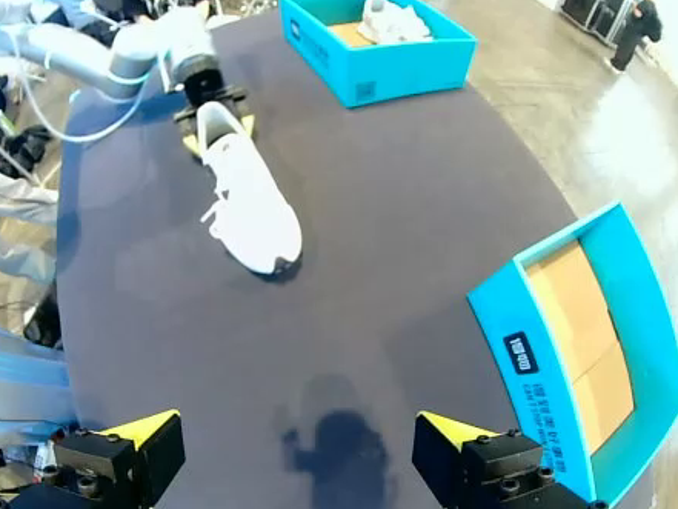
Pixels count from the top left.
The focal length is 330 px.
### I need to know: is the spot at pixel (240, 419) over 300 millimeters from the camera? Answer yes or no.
Yes

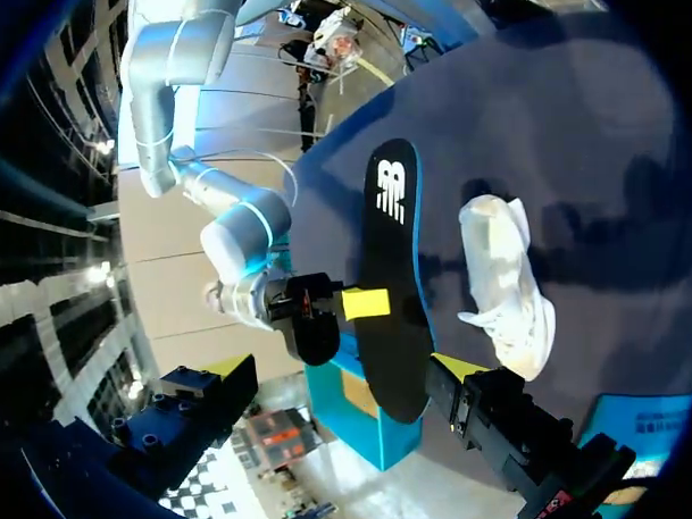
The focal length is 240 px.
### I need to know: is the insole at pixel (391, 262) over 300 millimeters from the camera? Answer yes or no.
No

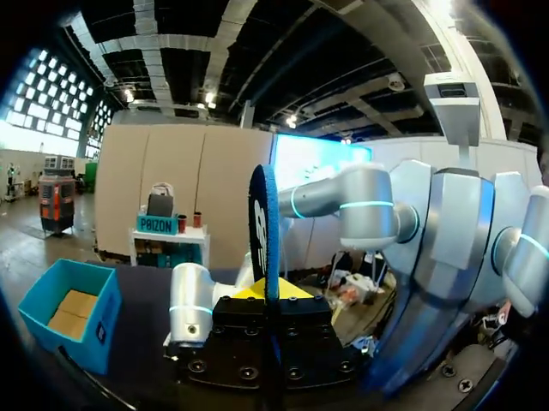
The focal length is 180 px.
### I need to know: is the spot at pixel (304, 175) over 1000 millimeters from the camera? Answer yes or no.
Yes

